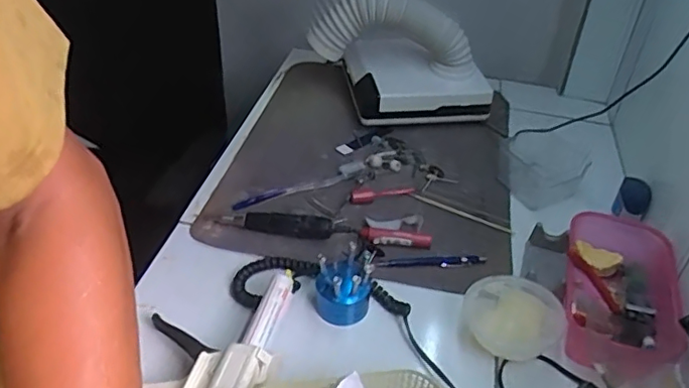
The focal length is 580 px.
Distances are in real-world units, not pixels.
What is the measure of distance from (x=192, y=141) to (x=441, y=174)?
0.716m

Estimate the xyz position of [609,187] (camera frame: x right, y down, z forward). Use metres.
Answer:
(0.356, -0.008, 0.752)

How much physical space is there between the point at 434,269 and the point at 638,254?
0.240 metres

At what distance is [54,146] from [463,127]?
651 mm

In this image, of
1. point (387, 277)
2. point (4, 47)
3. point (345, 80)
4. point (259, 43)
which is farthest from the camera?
point (259, 43)

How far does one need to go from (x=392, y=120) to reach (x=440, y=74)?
0.105m

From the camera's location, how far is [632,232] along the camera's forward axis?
66.0 centimetres

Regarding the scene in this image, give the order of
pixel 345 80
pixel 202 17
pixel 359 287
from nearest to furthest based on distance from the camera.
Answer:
pixel 359 287
pixel 345 80
pixel 202 17

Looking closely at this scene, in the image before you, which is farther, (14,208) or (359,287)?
(359,287)

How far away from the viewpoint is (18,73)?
0.973 ft

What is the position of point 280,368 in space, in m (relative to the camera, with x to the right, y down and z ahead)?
(-0.060, 0.164, 0.554)

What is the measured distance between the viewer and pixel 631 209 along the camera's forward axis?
0.742m

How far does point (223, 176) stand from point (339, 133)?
0.635ft

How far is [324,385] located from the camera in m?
0.476

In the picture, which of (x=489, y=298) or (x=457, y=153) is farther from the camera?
(x=457, y=153)

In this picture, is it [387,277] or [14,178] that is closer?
[14,178]

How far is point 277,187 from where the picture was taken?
0.773 metres

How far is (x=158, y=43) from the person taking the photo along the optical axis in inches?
51.64

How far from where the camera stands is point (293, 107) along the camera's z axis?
0.927 m

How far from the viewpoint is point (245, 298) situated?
0.637 metres

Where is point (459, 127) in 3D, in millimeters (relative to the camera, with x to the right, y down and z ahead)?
(176, -102, 867)

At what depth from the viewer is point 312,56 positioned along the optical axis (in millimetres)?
1037

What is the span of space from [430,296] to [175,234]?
0.318m
